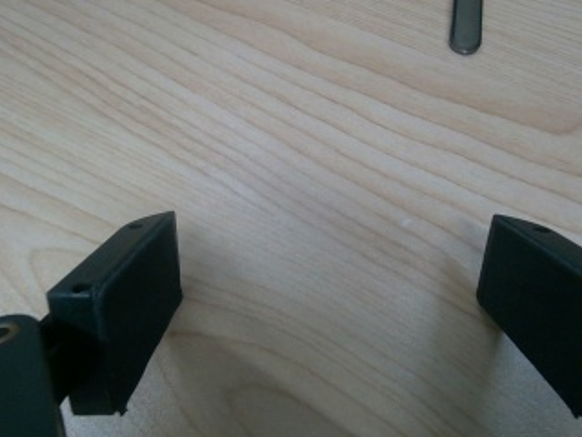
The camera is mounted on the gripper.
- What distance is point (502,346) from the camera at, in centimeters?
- 9.9 centimeters
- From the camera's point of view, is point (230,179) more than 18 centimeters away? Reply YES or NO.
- NO
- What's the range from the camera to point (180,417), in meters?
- 0.091 meters
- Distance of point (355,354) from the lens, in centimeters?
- 9.8 centimeters
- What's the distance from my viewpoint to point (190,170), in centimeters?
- 12.3 centimeters
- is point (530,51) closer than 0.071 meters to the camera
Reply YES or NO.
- NO
